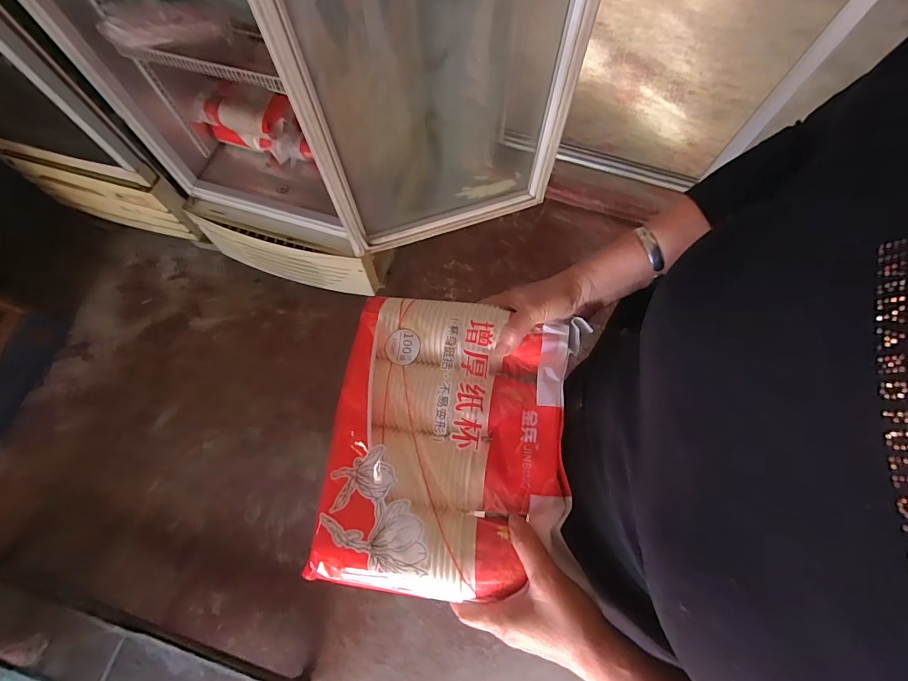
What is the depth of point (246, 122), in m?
1.079
